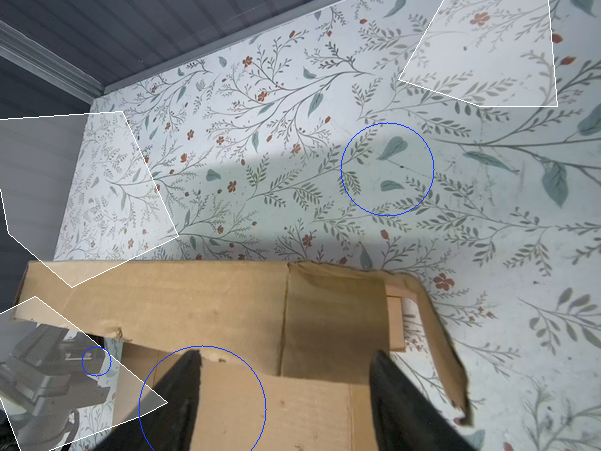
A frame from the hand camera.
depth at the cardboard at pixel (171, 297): 143 millimetres
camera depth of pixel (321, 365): 108 millimetres
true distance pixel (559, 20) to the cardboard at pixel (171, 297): 379 millimetres
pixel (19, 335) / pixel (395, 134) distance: 840 millimetres
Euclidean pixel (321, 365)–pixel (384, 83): 290 millimetres
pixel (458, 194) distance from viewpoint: 244 millimetres
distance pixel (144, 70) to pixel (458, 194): 661 millimetres
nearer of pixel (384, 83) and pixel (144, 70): pixel (384, 83)
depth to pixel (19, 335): 531 millimetres
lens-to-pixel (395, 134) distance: 277 millimetres
